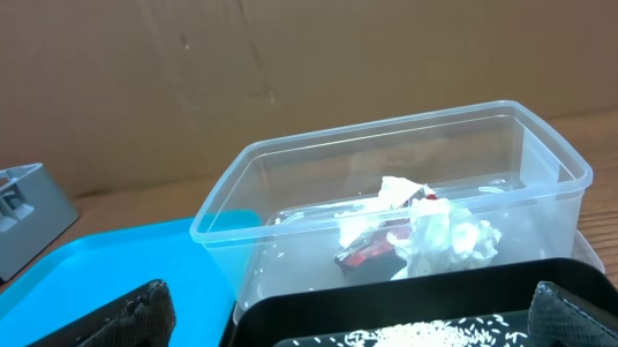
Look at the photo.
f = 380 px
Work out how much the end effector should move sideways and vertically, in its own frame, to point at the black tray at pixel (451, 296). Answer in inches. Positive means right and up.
[3.1, -5.7]

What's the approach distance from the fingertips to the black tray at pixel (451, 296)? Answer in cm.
15.3

